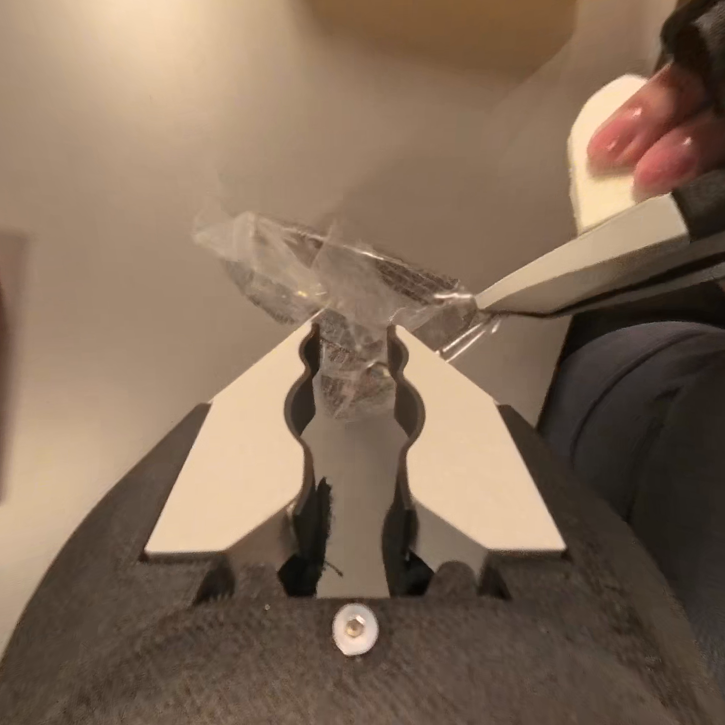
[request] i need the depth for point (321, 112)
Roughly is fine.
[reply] 11 in.
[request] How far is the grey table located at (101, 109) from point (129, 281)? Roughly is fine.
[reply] 4 in.
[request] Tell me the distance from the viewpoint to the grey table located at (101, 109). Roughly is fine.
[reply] 10 in.
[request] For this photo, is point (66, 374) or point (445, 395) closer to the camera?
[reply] Point (445, 395).
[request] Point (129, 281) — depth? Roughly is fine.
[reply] 11 in.
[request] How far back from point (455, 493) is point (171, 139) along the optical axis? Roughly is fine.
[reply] 8 in.
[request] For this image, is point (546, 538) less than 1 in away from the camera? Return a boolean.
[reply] False
